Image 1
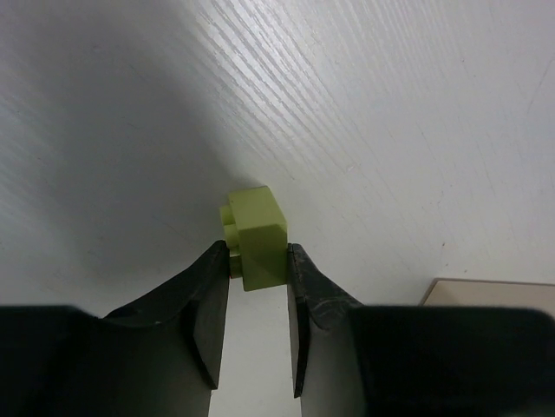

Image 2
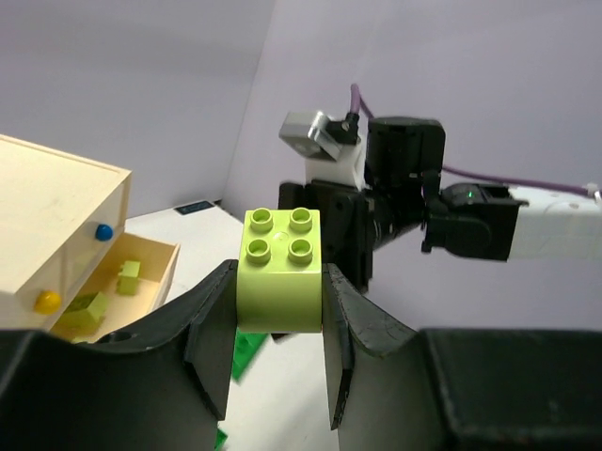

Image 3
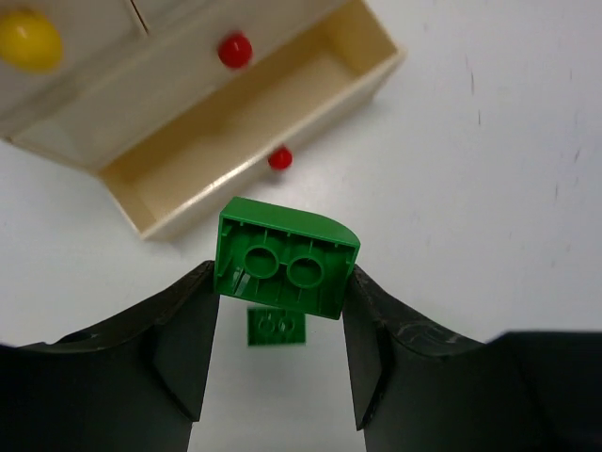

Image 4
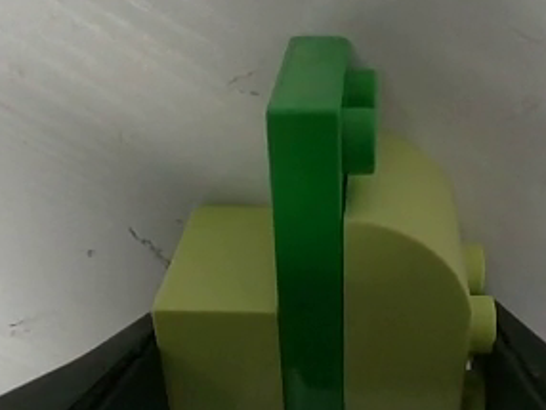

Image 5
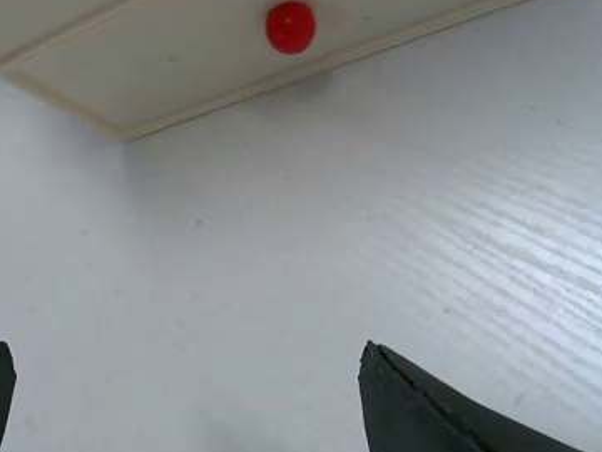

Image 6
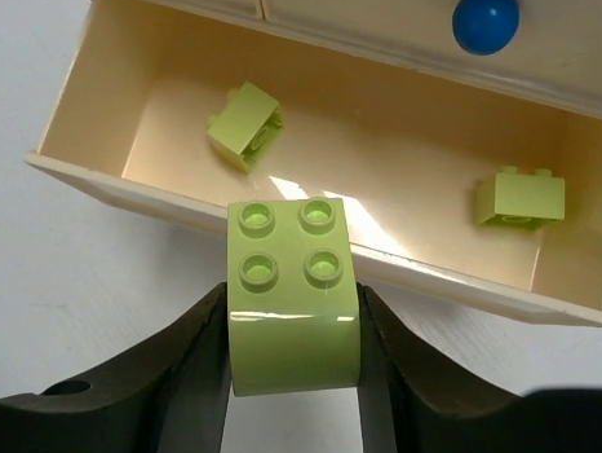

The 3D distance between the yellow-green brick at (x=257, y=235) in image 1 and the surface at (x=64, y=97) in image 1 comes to 8.4 cm.
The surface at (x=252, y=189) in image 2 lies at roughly 95.3 cm from the camera.
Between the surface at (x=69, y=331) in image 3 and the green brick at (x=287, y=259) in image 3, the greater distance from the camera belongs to the surface at (x=69, y=331) in image 3.
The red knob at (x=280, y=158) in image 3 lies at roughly 28.2 cm from the camera.
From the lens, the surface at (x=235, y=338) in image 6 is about 11.8 cm away.
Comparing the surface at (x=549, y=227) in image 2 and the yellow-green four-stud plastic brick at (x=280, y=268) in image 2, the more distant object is the surface at (x=549, y=227) in image 2.
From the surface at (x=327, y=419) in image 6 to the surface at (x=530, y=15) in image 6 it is 25.8 cm.
